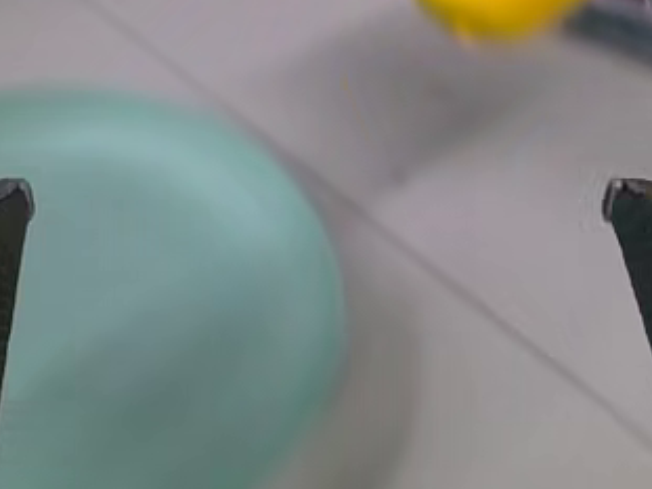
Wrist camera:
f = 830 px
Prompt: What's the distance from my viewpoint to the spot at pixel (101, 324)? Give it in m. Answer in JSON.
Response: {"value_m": 0.274}

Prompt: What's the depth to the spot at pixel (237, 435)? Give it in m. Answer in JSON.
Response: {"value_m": 0.257}

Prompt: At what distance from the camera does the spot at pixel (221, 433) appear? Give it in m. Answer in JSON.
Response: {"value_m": 0.254}

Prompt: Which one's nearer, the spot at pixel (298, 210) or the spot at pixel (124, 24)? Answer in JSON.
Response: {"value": "spot at pixel (298, 210)"}

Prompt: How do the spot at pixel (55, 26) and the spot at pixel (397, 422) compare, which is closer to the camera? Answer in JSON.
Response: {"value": "spot at pixel (397, 422)"}

